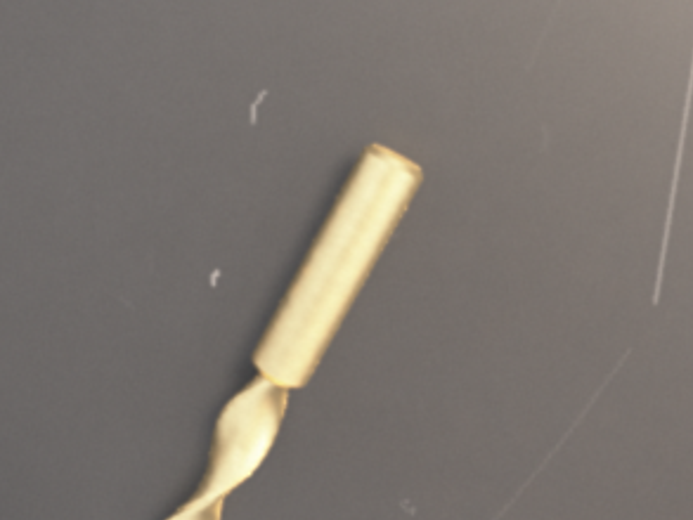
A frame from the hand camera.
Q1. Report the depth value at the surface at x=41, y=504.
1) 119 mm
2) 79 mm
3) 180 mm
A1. 3) 180 mm

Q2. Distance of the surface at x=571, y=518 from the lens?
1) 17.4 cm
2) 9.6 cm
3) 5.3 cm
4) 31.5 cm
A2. 1) 17.4 cm

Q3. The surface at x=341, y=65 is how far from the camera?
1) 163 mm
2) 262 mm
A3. 1) 163 mm

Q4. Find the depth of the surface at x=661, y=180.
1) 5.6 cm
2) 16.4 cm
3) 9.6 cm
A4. 2) 16.4 cm

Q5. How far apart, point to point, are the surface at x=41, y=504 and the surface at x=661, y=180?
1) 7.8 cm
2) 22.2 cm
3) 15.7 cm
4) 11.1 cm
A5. 4) 11.1 cm

